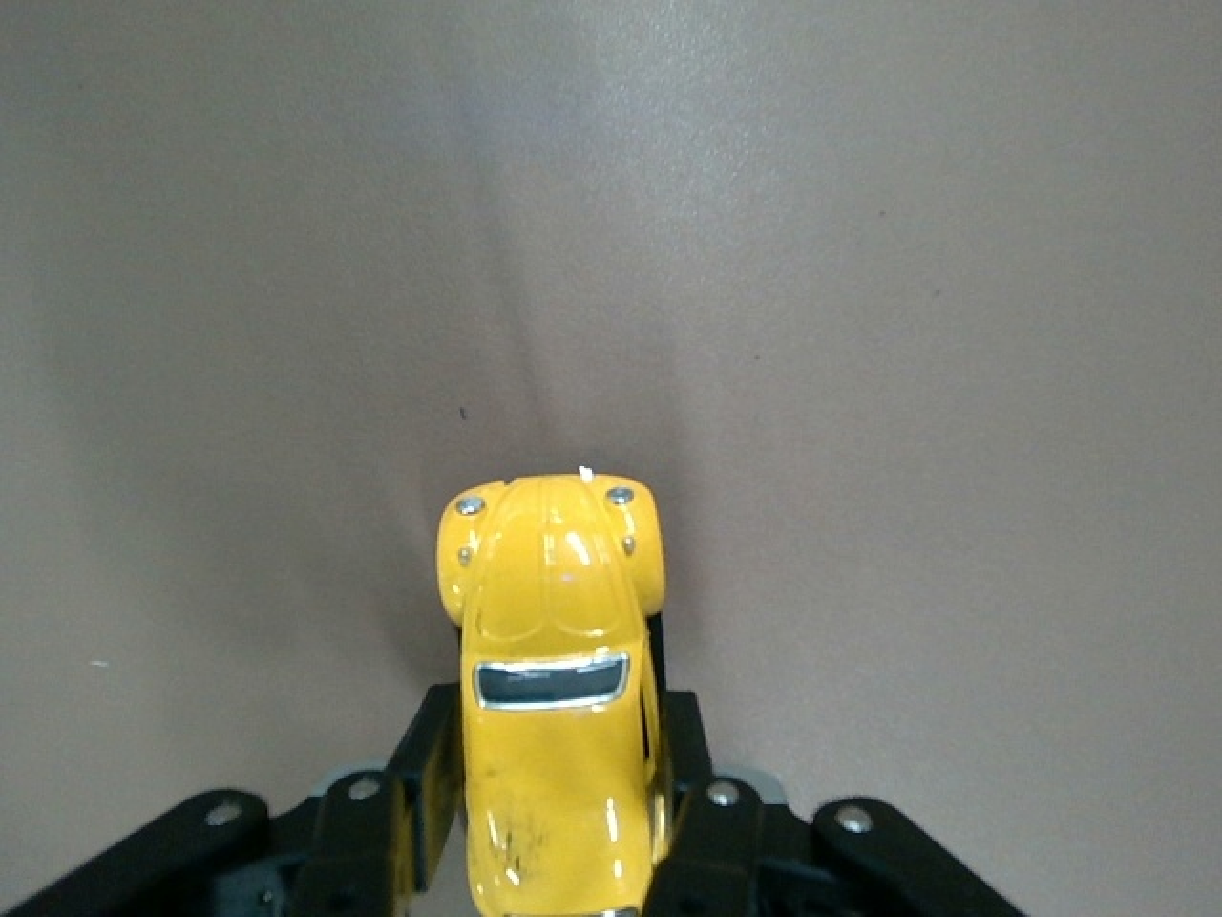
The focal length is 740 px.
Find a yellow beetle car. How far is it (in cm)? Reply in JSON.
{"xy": [548, 562], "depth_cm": 13.8}
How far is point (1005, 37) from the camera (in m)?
0.17
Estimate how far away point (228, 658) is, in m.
0.17
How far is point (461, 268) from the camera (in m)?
0.17
